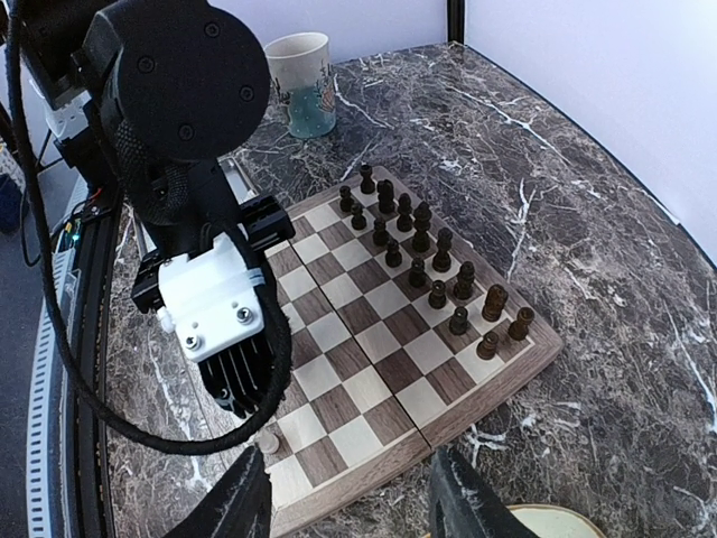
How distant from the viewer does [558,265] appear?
361 mm

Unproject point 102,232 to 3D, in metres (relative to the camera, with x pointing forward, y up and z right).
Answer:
(0.487, 0.055, -0.363)

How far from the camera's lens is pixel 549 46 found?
0.513 m

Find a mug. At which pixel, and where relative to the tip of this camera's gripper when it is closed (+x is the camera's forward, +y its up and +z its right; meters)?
[304, 67], offset (0.352, 0.311, -0.057)

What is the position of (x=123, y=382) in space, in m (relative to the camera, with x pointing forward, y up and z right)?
(0.340, -0.117, -0.233)

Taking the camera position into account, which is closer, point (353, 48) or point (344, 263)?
point (344, 263)

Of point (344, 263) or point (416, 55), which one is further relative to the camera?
point (416, 55)

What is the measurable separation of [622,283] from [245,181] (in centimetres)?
47.6

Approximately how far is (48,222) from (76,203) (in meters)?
0.067

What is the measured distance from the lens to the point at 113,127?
0.365 feet

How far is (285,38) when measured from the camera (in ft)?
1.561

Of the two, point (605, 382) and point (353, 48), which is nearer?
point (605, 382)

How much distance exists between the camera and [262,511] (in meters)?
0.087

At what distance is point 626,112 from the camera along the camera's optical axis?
419 millimetres

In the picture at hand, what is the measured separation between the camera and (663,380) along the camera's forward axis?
267 millimetres

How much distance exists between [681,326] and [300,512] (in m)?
0.402

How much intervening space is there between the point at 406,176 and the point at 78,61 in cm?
39.7

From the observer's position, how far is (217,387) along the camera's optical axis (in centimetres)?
14.9
